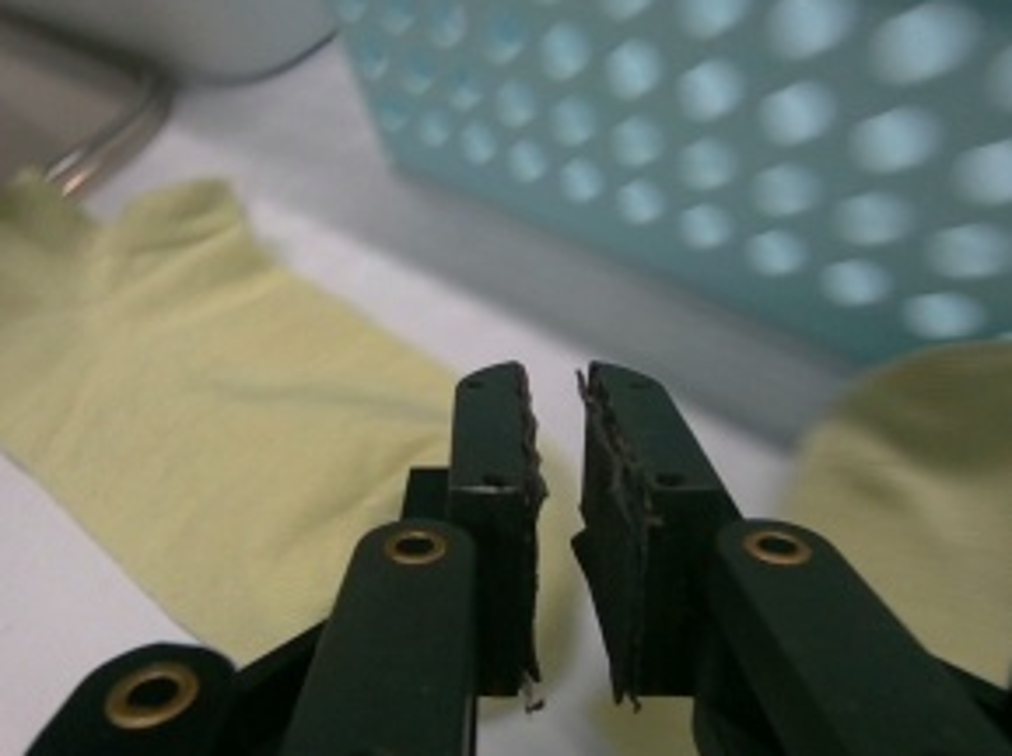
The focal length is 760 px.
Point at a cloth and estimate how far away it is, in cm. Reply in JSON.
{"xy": [215, 411], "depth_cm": 16.4}
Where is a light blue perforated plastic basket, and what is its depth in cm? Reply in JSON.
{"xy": [905, 152], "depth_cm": 11.0}
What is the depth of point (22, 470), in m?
0.17
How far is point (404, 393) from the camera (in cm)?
16.5
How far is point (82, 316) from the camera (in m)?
0.19
